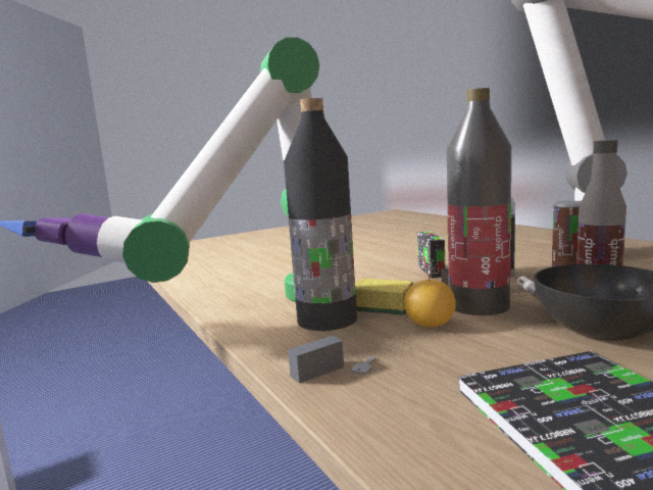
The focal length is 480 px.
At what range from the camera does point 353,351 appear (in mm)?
589

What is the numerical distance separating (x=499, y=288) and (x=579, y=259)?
140 mm

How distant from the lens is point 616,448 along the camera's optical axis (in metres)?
0.355

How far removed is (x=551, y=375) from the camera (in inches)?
18.48

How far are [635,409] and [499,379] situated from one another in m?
0.113

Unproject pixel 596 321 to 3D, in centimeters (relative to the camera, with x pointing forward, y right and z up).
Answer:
(53.6, 30.3, -8.6)

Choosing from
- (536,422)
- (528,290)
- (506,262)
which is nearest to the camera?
(536,422)

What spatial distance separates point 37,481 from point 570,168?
2.016 meters

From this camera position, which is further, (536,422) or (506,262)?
(506,262)

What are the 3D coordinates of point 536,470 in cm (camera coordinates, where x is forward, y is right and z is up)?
(36.0, 15.8, -17.0)

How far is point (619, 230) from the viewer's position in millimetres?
666

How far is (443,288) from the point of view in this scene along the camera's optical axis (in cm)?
62.9

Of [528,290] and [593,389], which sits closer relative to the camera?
[593,389]

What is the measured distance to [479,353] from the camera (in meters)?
0.559

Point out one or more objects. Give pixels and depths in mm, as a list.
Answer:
- bottle (602, 210): 662 mm
- sponge (382, 295): 708 mm
- block (315, 358): 527 mm

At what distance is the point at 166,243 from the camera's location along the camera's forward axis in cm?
59.9

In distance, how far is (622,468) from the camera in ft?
1.098

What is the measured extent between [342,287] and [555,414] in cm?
31.8
